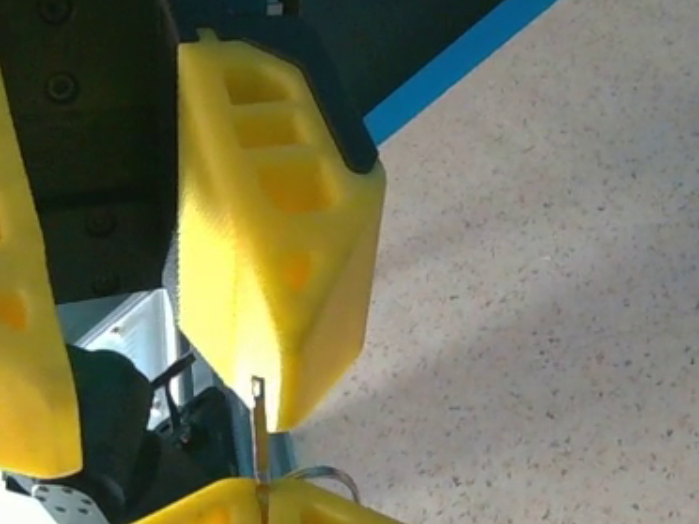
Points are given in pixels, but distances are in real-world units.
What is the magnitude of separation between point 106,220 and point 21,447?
7.7 cm

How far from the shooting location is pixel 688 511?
31.2cm

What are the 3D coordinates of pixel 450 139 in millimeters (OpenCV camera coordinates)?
(75, -93, 572)

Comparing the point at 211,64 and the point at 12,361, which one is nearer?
the point at 12,361

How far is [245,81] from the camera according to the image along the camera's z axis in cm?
12.0

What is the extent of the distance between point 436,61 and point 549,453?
412 mm

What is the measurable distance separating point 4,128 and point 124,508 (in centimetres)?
34.5

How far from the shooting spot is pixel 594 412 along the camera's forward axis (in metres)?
0.363

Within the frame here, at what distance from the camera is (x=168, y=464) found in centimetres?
42.9

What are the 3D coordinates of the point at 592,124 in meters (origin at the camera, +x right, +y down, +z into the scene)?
(0.152, -0.087, 0.485)

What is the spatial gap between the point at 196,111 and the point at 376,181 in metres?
0.030

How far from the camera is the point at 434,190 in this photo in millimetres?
545

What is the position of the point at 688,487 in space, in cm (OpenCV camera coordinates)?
(13.6, 9.1, 31.8)

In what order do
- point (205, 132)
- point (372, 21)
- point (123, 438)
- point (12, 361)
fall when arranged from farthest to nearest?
point (372, 21), point (123, 438), point (205, 132), point (12, 361)

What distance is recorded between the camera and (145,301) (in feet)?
2.327

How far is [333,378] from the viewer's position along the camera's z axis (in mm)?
104

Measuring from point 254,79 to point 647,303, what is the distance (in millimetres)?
311

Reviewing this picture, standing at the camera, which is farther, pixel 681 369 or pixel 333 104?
pixel 681 369

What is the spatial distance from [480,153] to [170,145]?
0.423 metres

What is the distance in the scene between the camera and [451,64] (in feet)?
2.133

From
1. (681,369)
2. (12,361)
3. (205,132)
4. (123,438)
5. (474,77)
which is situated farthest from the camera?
(474,77)

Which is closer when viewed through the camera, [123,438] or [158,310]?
[123,438]

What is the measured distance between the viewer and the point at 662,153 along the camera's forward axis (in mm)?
437
